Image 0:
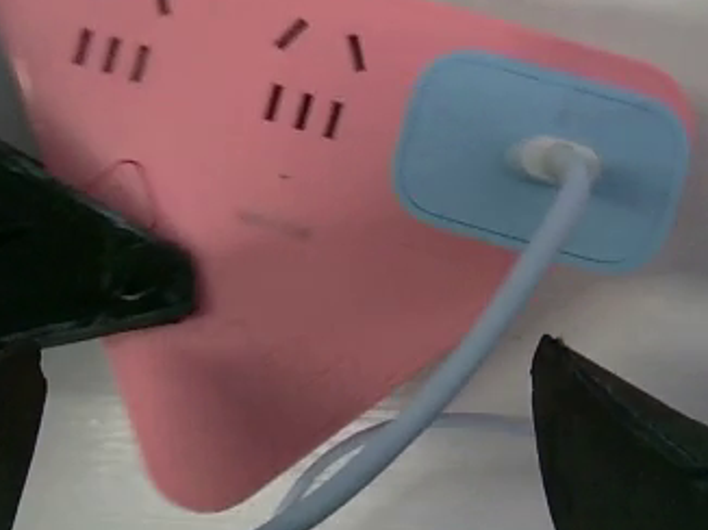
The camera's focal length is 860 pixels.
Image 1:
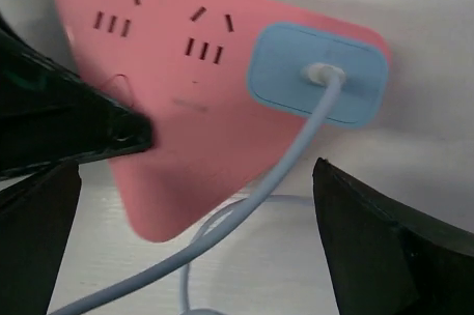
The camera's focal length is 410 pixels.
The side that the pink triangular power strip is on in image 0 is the left.
